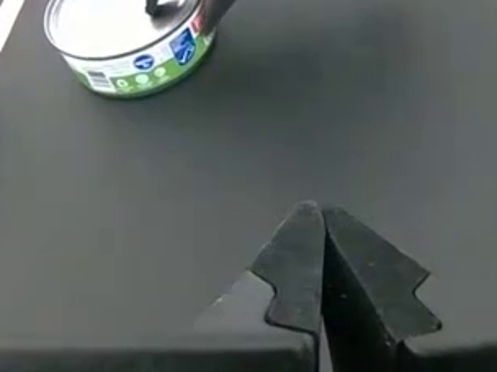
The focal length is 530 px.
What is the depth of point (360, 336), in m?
0.073
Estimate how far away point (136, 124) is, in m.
0.264
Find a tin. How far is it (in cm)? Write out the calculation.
Location: (131, 54)
Opposite edges: (48, 38), (203, 10)
Apparent span = √((203 - 48)² + (38 - 10)²) = 158 px
Physical span ≈ 7.9 cm
Depth = focal length · physical span / apparent span = 530 · 7.9 / 158 = 26.5 cm
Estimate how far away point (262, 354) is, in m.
0.035
